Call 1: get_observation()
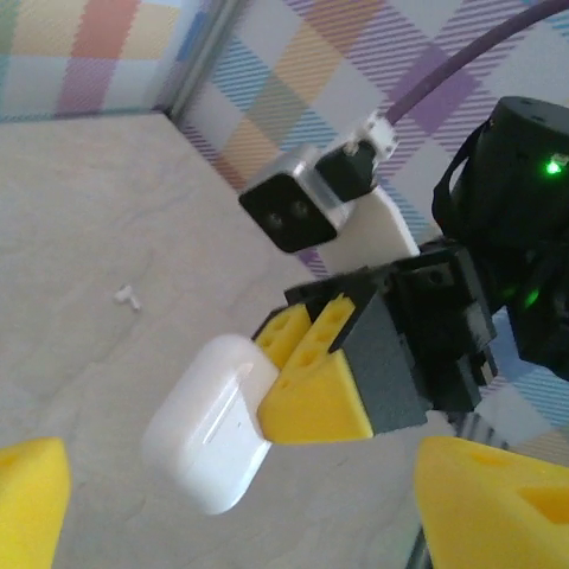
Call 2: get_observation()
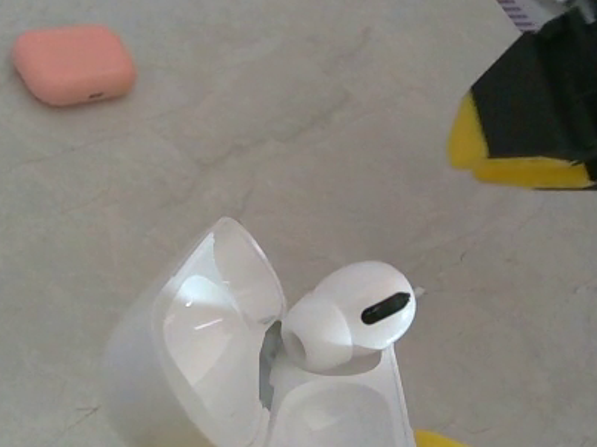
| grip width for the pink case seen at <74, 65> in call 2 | 6 centimetres |
